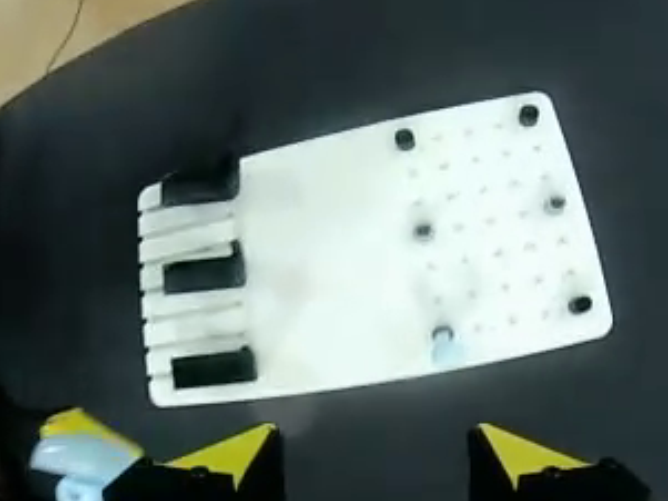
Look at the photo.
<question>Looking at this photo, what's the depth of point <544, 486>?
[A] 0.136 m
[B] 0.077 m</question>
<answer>[B]</answer>
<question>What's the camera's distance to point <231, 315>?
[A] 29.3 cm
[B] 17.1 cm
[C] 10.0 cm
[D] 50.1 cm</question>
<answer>[A]</answer>
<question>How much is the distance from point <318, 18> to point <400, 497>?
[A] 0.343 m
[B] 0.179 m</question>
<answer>[A]</answer>
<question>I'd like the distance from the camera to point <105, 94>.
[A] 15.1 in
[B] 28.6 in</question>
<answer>[A]</answer>
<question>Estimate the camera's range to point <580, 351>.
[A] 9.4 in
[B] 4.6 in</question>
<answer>[A]</answer>
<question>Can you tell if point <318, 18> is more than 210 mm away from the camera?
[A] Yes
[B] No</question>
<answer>[A]</answer>
